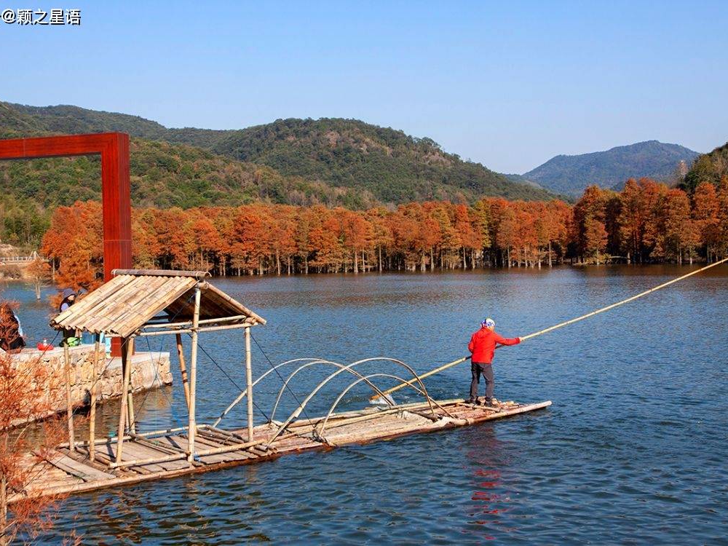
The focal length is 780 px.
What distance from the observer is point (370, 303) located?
54.7 metres

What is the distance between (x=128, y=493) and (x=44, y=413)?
4.89m

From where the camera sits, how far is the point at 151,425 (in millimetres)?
19128

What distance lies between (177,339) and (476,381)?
7.53 m

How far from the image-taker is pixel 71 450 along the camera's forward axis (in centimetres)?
1532

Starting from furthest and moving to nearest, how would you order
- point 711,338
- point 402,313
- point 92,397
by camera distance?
point 402,313 → point 711,338 → point 92,397

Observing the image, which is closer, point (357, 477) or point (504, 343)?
point (357, 477)

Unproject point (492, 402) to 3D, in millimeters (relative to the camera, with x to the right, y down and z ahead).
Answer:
(3205, 3226, 19525)

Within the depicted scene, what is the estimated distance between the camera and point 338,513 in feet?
43.0

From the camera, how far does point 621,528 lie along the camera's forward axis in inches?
485

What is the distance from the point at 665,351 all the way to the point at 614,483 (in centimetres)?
1703

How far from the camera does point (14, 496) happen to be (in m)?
12.0

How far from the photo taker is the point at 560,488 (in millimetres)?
14148

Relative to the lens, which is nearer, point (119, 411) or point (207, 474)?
point (207, 474)

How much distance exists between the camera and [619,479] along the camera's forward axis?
48.0 feet

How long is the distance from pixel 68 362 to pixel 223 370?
38.6 ft

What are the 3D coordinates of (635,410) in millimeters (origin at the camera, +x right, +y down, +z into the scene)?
(6898, 3502, 19931)

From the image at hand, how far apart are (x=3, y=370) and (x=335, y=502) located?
603 cm

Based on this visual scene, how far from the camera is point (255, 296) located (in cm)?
6439

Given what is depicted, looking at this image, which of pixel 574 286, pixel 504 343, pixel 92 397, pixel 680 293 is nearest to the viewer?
pixel 92 397

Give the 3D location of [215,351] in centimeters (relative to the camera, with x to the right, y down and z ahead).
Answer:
(-605, 323, 3172)

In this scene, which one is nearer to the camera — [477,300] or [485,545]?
[485,545]

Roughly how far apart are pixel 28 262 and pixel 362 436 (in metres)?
66.1
